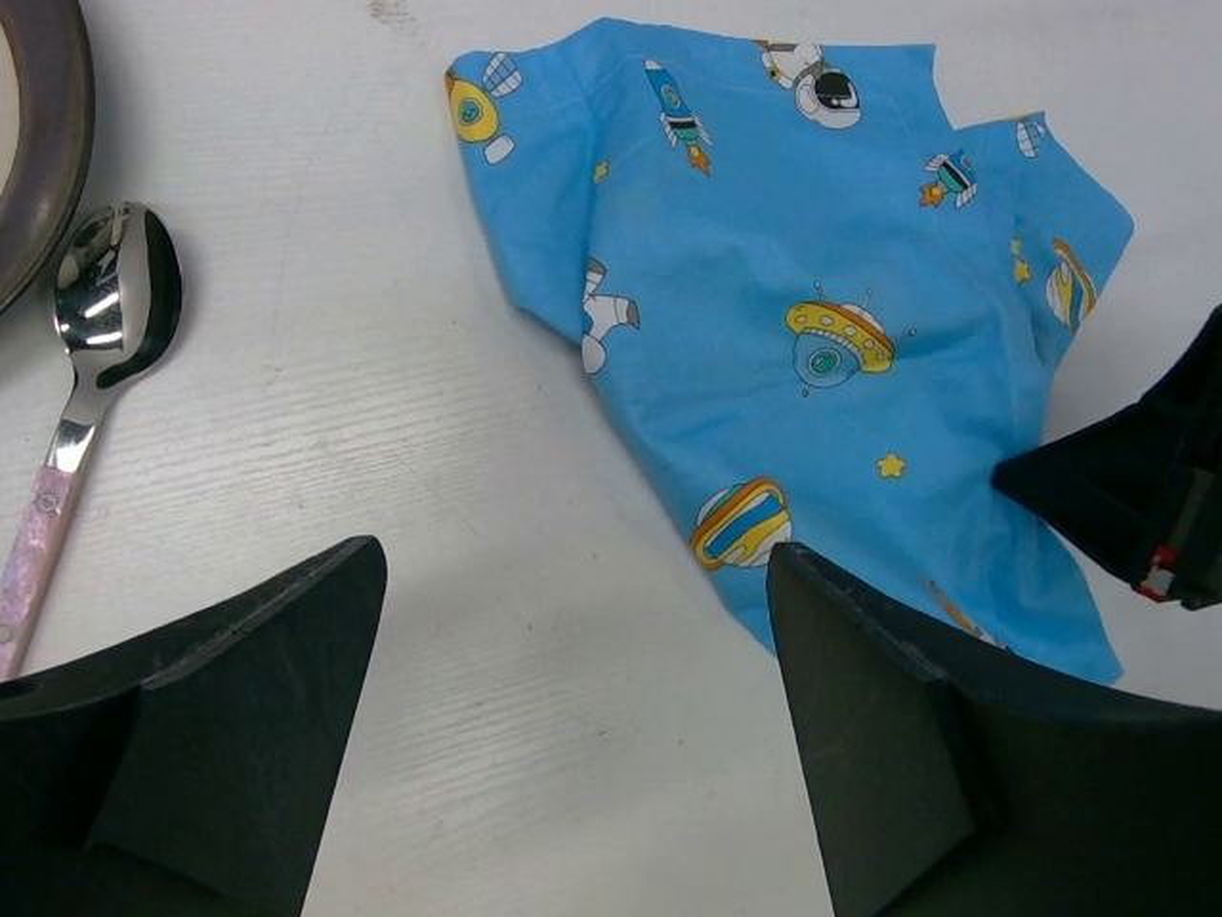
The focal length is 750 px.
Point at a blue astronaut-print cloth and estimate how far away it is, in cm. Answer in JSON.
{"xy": [821, 291], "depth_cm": 34.2}
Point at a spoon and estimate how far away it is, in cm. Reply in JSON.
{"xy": [117, 281], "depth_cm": 25.3}
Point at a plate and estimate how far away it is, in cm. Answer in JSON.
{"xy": [44, 56], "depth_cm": 25.4}
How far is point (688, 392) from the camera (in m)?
0.32
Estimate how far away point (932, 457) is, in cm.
34.5
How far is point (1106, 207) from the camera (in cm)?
40.5
